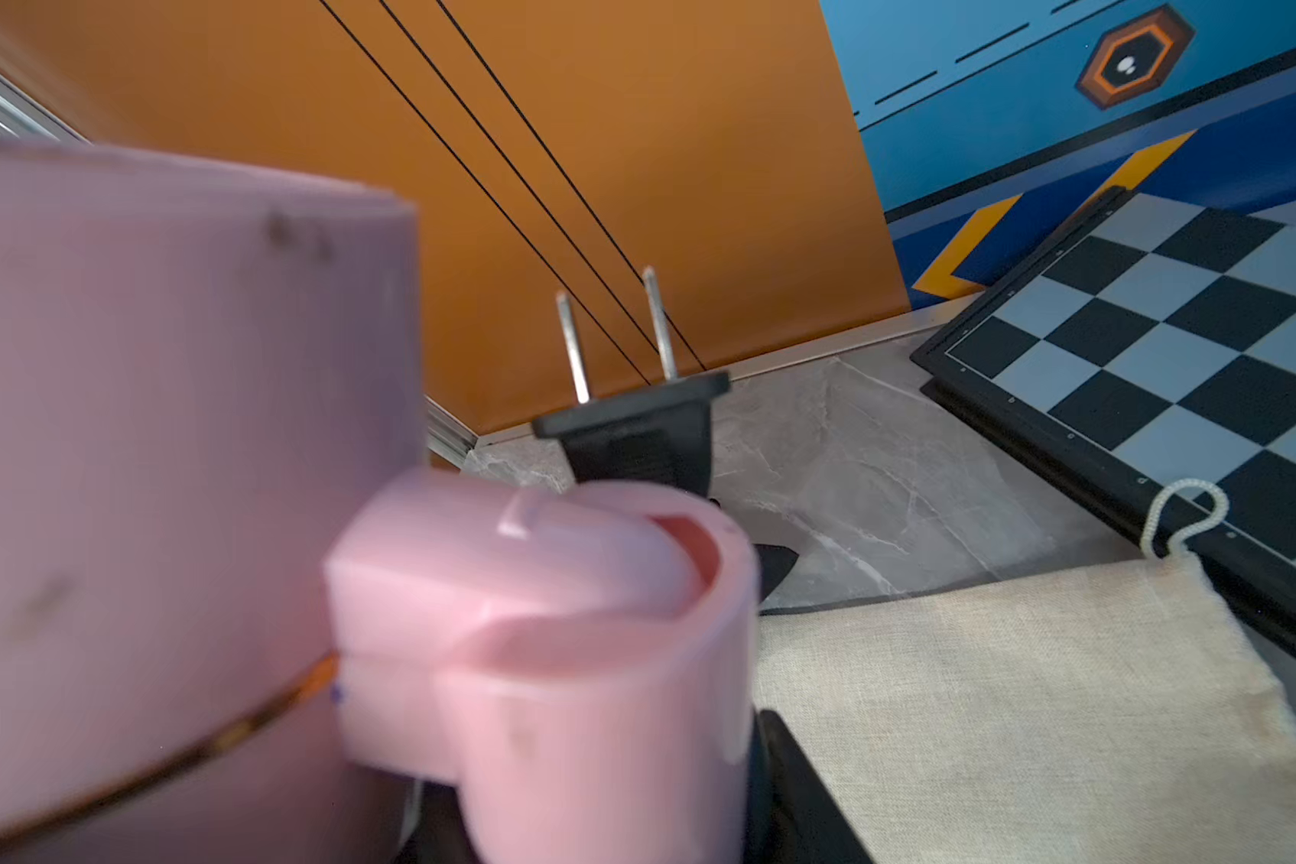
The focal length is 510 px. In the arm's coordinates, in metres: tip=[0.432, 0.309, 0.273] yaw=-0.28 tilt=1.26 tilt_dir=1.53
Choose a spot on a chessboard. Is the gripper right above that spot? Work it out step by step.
Chessboard: pixel (1170, 349)
Where the gripper would land: (941, 862)
Offset right in the image ≈ 0.186 m
Offset up in the image ≈ 0.191 m
Image right, in the arm's axes = (cos(yaw), sin(yaw)) = (cos(-0.28), sin(-0.28)) = (0.961, -0.276)
Image up, in the arm's axes = (-sin(yaw), cos(yaw)) = (0.276, 0.961)
Move = offset right * image right + offset up * image up = 0.186 * (0.961, -0.276) + 0.191 * (0.276, 0.961) = (0.231, 0.132) m
New position = tip + move = (0.432, 0.309) + (0.231, 0.132) = (0.663, 0.441) m
Distance to move = sqrt(0.231^2 + 0.132^2) = 0.266 m
Lined up (within 0.02 m)? 0.266 >= 0.02, so no
